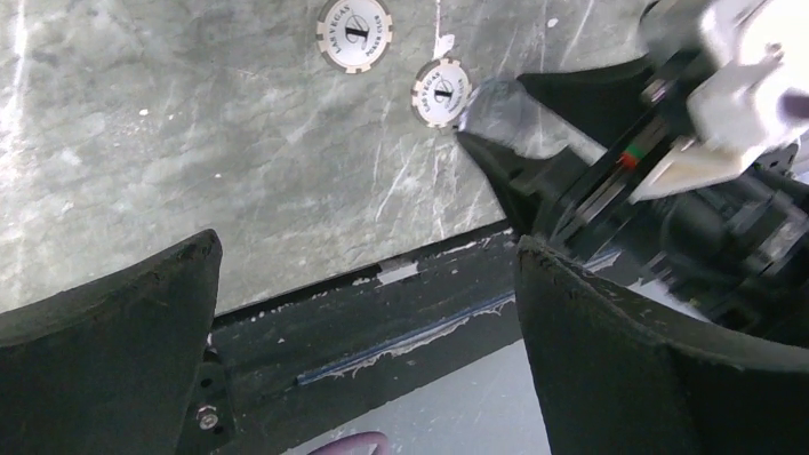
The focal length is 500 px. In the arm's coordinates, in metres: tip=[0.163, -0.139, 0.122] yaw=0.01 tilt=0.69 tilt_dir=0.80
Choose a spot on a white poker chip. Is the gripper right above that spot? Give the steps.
White poker chip: pixel (353, 34)
Where the gripper would land: (259, 135)
Gap right in the picture: about 0.049 m
Gap up in the picture: about 0.045 m
Picture right, in the arm's axes = (cos(yaw), sin(yaw)) = (cos(0.01), sin(0.01)) = (1.000, 0.010)
Picture up, in the arm's axes = (-sin(yaw), cos(yaw)) = (-0.010, 1.000)
Move = gap right * picture right + gap up * picture up = 0.049 * (1.000, 0.010) + 0.045 * (-0.010, 1.000) = (0.049, 0.045) m
Target = tip + move = (0.163, -0.139) + (0.049, 0.045) = (0.212, -0.094) m
Length of the move = sqrt(0.049^2 + 0.045^2) = 0.067 m
Lined up (within 0.02 m)? 0.067 >= 0.02, so no
